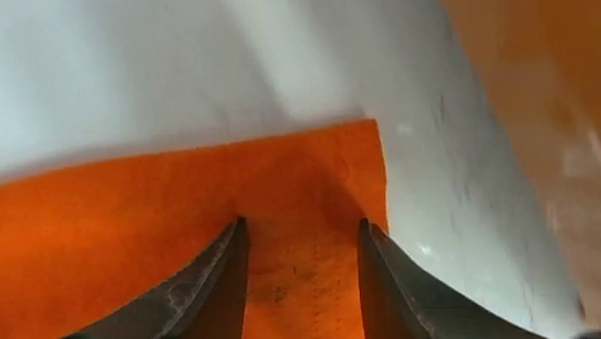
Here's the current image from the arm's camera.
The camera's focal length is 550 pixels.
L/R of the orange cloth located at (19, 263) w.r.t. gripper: left
